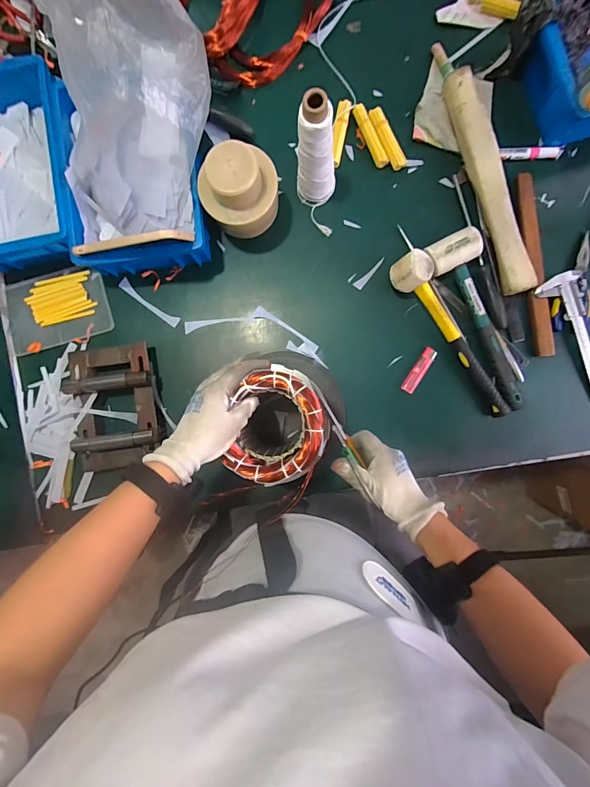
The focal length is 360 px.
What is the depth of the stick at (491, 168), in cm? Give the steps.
Opposite edges: (454, 69), (523, 292)
Physical size ≈ 35.4 cm
Size in pixels = √((523 - 454)² + (292 - 69)²) = 233 px
Distance = focal length · physical size / size in pixels = 360 · 35.4 / 233 = 54.7 cm
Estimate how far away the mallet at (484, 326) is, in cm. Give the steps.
Opposite edges: (451, 233), (513, 411)
Physical size ≈ 28.5 cm
Size in pixels = √((513 - 451)² + (411 - 233)²) = 188 px
Distance = focal length · physical size / size in pixels = 360 · 28.5 / 188 = 54.6 cm
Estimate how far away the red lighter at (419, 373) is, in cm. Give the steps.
Opposite edges: (433, 349), (405, 392)
Physical size ≈ 8.2 cm
Size in pixels = √((433 - 405)² + (392 - 349)²) = 51 px
Distance = focal length · physical size / size in pixels = 360 · 8.2 / 51 = 57.9 cm
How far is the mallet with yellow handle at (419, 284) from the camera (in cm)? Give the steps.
Opposite edges: (406, 253), (494, 416)
Physical size ≈ 27.8 cm
Size in pixels = √((494 - 406)² + (416 - 253)²) = 185 px
Distance = focal length · physical size / size in pixels = 360 · 27.8 / 185 = 54.1 cm
